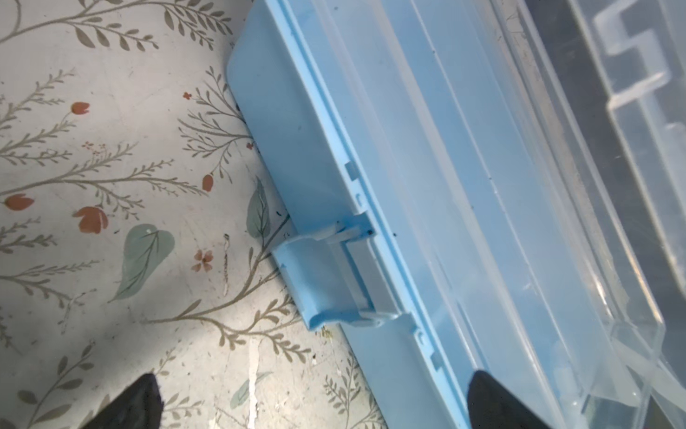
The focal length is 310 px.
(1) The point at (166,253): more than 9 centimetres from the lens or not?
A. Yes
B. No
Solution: A.
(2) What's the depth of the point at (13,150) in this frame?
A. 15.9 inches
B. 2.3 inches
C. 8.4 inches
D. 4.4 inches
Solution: D.
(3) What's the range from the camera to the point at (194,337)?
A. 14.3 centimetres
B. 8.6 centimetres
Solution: A.
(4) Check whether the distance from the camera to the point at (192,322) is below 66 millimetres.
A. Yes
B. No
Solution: B.
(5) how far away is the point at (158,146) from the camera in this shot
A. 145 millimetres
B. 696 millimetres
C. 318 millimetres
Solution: A.
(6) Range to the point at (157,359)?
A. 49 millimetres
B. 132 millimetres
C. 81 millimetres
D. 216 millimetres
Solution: B.
